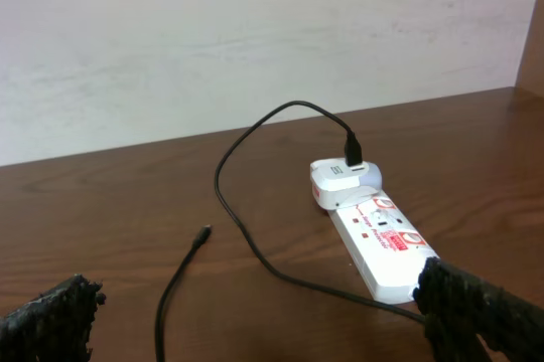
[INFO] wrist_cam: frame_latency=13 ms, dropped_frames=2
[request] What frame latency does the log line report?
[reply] The log line reports a frame latency of 13 ms.
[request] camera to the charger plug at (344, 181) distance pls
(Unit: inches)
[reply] 12.9 inches
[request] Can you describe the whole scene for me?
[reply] A white power strip with red markings lies on a brown wooden surface, with a white adapter plugged in at its far end. A black cable runs from the adapter in a curve across the wood, and its loose end lies towards the left. Dark, rough-looking gripper fingers show at the lower left and right edges, and a pale wall is behind.
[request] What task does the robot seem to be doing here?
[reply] Handling a black cable
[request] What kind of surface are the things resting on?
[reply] They are on a dark brown wooden surface.
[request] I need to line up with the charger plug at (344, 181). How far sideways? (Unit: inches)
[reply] 3.9 inches right
